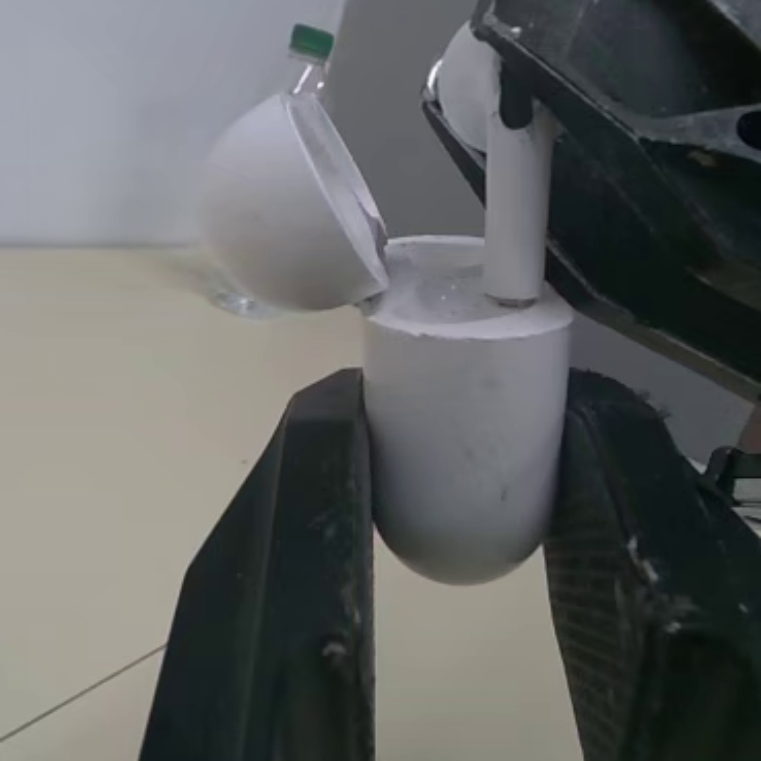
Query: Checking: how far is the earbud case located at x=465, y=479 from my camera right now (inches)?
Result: 3.0 in
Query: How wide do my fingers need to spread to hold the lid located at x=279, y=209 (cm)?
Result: 1.7 cm
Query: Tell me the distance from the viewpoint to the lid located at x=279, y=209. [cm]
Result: 7.5 cm
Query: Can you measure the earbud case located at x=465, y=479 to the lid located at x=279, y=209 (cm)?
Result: 3.0 cm
